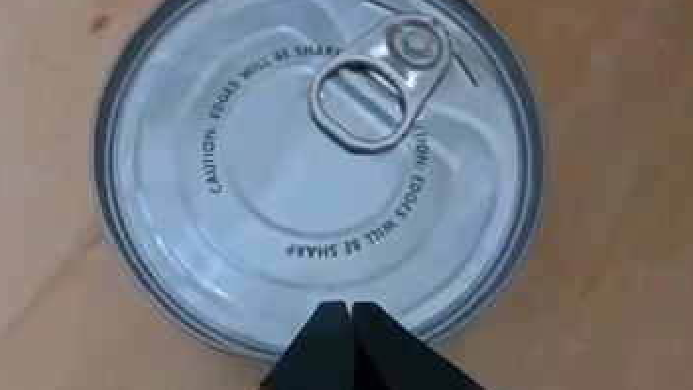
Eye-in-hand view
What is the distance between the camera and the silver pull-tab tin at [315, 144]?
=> Around 13.1 cm
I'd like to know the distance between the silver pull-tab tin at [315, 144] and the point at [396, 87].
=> Around 2.1 cm
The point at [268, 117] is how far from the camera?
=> Around 13.2 cm
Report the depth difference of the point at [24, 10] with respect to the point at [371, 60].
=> Around 2.7 cm
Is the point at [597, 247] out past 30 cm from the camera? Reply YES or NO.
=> NO
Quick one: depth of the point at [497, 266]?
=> Around 13.0 cm
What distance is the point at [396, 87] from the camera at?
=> Around 13.5 cm
